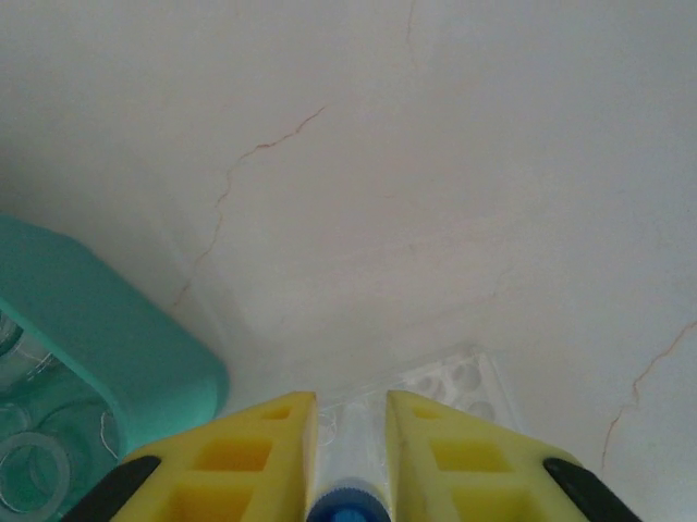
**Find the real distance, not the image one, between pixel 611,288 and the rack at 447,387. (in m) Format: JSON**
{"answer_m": 0.112}

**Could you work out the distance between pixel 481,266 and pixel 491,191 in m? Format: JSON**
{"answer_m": 0.046}

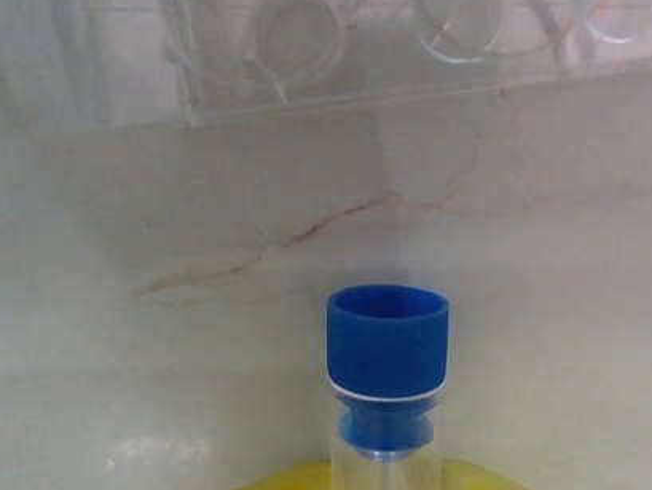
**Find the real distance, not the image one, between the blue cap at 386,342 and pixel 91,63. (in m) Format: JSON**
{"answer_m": 0.051}

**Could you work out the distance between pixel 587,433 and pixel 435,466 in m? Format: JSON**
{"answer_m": 0.024}

